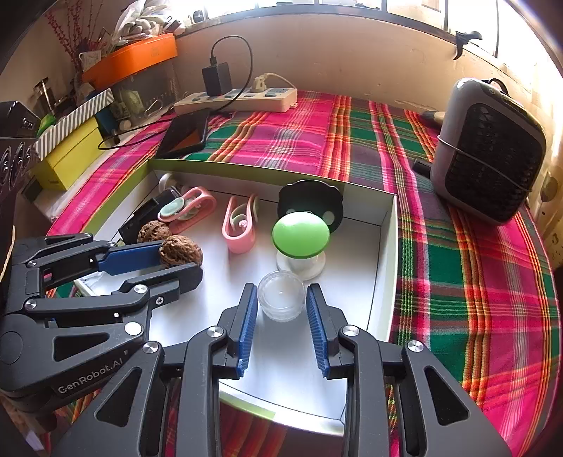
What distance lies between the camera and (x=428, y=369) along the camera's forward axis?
0.169 feet

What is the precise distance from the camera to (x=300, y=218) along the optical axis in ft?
0.42

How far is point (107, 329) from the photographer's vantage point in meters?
0.06

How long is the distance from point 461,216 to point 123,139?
0.59 m

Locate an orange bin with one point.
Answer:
(130,60)

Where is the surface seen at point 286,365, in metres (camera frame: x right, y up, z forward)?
(0.004, -0.073, 0.107)

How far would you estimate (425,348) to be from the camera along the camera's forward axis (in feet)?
0.20

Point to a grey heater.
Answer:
[489, 155]

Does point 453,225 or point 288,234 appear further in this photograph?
point 453,225

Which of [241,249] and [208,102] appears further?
[208,102]

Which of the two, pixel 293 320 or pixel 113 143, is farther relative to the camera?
pixel 113 143

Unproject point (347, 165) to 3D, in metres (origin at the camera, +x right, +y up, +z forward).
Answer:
(0.072, 0.076, 0.214)

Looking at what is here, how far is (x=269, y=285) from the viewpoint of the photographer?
0.12 metres

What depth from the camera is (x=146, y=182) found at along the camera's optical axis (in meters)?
0.20

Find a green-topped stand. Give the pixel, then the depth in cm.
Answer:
(301, 236), 12.2 cm

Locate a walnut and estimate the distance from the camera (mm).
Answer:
(181, 251), 129 mm

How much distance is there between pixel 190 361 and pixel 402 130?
0.38m

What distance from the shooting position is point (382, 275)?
0.12m

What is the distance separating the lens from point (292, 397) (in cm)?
9.5

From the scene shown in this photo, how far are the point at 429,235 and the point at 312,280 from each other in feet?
0.37

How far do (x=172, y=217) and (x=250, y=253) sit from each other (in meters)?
0.07

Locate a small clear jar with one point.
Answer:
[280,295]
